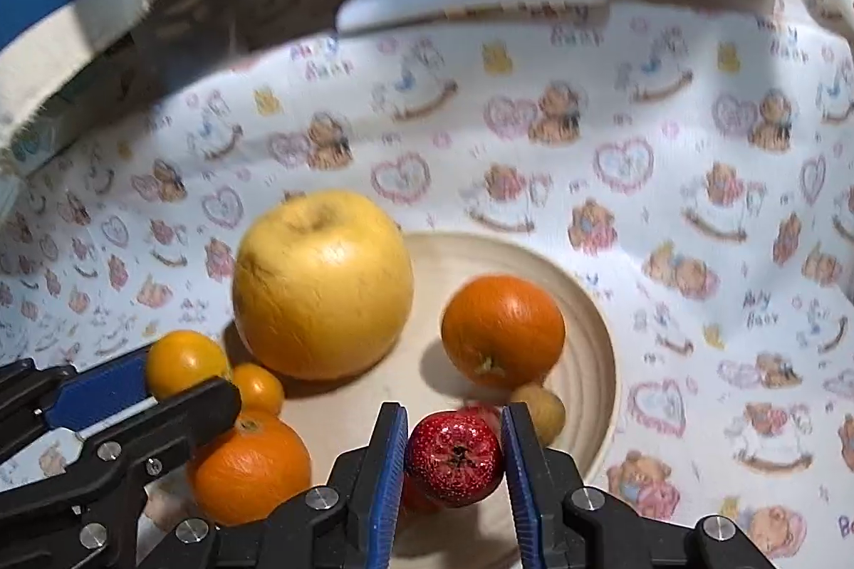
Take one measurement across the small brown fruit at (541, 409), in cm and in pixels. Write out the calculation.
Real size ~ 2.3 cm
Opposite edges: (524, 385), (560, 434)
Apparent size = sqrt((560 - 524)**2 + (434 - 385)**2) = 61 px
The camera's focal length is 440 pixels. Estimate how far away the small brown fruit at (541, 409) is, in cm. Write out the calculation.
Depth = focal length * real size / apparent size = 440 * 2.3 / 61 = 16.6 cm
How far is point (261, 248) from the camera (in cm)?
16.8
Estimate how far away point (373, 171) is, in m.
0.251
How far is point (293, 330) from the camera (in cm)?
16.7
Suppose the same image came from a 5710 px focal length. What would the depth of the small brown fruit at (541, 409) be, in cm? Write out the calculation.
Depth = focal length * real size / apparent size = 5710 * 2.3 / 61 = 215.3 cm
